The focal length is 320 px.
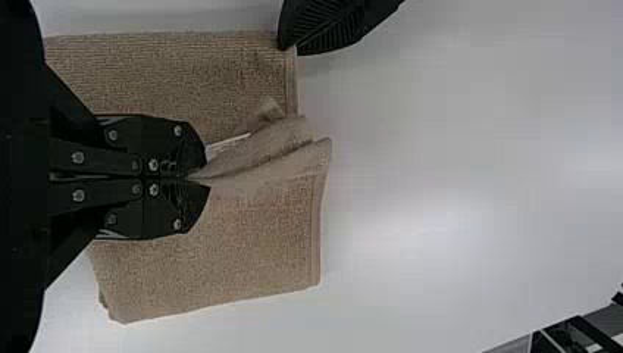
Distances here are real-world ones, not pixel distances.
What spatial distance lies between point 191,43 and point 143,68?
3.7 centimetres

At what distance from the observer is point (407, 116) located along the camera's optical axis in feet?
0.977

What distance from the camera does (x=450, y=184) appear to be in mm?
338

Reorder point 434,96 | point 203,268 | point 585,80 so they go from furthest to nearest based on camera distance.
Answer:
point 585,80
point 434,96
point 203,268

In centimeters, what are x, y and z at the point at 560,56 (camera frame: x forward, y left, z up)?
(32.2, -24.9, 12.1)

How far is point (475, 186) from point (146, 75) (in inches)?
12.93

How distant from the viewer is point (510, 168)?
13.94 inches

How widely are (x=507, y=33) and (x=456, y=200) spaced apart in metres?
0.171

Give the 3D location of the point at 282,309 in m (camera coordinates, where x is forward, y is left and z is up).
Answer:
(0.332, 0.035, -0.140)

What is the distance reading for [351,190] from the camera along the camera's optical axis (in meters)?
0.308

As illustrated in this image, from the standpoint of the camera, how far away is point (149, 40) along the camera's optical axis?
20.9 centimetres

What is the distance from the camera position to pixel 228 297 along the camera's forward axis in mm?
267

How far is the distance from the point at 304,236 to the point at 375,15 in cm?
17.4

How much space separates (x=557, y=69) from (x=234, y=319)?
41.9cm

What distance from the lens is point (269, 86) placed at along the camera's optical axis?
9.29 inches

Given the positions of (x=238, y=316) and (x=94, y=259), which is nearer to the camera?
(x=94, y=259)

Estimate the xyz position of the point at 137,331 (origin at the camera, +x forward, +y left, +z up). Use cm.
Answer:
(29.5, 16.7, -14.6)

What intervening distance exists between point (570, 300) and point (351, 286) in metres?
0.368

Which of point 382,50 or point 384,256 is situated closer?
point 382,50

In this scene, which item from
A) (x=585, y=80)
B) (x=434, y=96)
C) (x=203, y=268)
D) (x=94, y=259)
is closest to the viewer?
(x=94, y=259)

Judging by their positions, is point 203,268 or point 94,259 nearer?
point 94,259

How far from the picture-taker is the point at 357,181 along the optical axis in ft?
1.005

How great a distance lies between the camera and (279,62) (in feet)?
0.751
